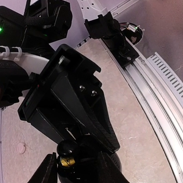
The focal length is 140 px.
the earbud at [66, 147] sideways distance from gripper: 7 mm left
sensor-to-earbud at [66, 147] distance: 94 mm
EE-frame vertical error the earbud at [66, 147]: 9 mm up
